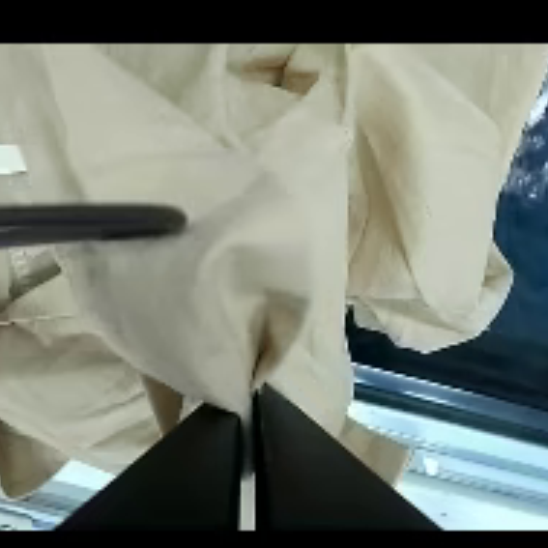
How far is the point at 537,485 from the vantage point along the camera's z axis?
43.3cm

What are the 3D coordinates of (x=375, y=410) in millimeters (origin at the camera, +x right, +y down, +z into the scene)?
(65, 88, 425)

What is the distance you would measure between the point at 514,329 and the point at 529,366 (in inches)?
1.08

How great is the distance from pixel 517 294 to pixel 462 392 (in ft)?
0.23

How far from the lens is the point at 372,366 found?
41.8cm

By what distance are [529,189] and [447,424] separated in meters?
0.15

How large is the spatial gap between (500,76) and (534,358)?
6.70 inches

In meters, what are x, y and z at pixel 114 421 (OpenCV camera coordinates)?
(-0.086, 0.080, 0.353)

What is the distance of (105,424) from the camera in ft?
1.16

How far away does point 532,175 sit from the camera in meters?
0.39

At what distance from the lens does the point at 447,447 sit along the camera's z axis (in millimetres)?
430

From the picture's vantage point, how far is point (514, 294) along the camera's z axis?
0.41m

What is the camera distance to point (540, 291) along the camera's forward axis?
40.3 centimetres

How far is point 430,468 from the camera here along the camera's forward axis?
435 millimetres

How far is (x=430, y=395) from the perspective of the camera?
42.2 cm

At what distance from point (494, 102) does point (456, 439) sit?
207 millimetres

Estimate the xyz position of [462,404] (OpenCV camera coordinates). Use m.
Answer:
(0.120, 0.083, 0.423)

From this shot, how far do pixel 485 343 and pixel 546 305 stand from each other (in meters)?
0.04
